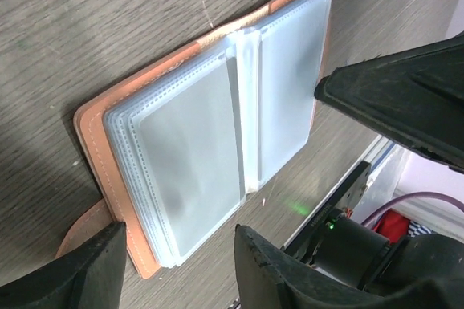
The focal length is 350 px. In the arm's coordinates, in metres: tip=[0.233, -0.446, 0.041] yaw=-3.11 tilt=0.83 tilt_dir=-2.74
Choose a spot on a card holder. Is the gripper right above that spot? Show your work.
Card holder: at (195, 129)
Where the gripper would land: (164, 216)
Gap right in the picture ≈ 0.018 m
Gap up in the picture ≈ 0.037 m
Picture right, in the arm's axes = (cos(yaw), sin(yaw)) = (cos(-3.11), sin(-3.11)) = (-1.000, -0.032)
Picture up, in the arm's axes = (-sin(yaw), cos(yaw)) = (0.032, -1.000)
Move = gap right × picture right + gap up × picture up = 0.018 × (-1.000, -0.032) + 0.037 × (0.032, -1.000) = (-0.017, -0.038) m
Goal = tip + move = (0.233, -0.446) + (-0.017, -0.038) = (0.216, -0.484) m
Length of the move = √((-0.017)² + (-0.038)²) = 0.042 m
Lined up (within 0.02 m)? 0.042 ≥ 0.02, so no
